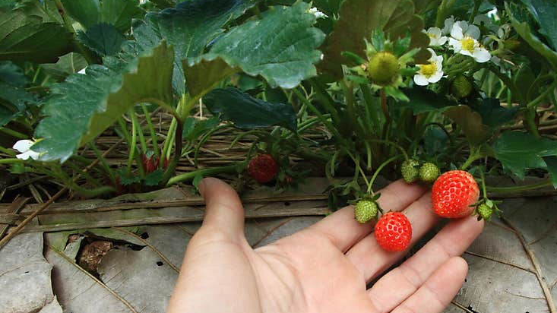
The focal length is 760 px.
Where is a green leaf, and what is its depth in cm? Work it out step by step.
Pixel: (101, 99)
Edges: (33, 148), (172, 55)
Size in the image = sqrt((172 - 33)^2 + (148 - 55)^2) = 167 px
Actual size: about 7.2 cm
Distance from the camera = focal length * actual size / size in the image = 760 * 7.2 / 167 = 32.8 cm
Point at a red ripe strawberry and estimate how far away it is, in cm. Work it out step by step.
Pixel: (454, 194)
Edges: (438, 215), (470, 175)
Size in the image = sqrt((470 - 438)^2 + (215 - 175)^2) = 51 px
Actual size: about 2.7 cm
Distance from the camera = focal length * actual size / size in the image = 760 * 2.7 / 51 = 40.2 cm
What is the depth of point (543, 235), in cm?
45.4
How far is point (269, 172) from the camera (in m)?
0.454
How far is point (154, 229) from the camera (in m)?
0.435
